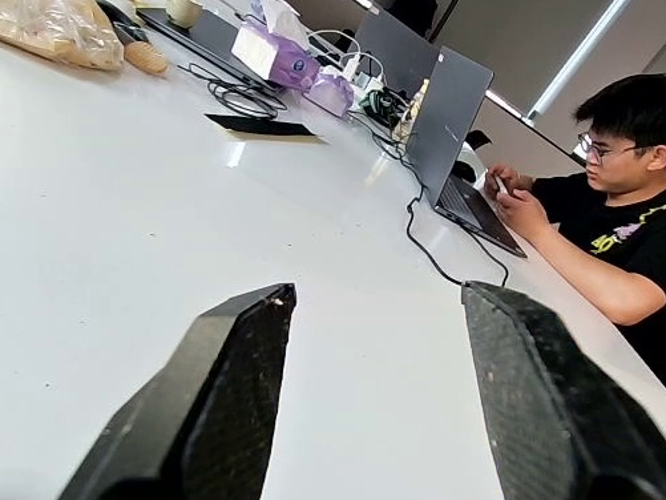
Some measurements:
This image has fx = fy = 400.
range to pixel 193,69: 24.1 inches.
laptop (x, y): 447,108
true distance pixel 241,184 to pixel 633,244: 35.8 inches.
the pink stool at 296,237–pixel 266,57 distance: No pink stool in view.
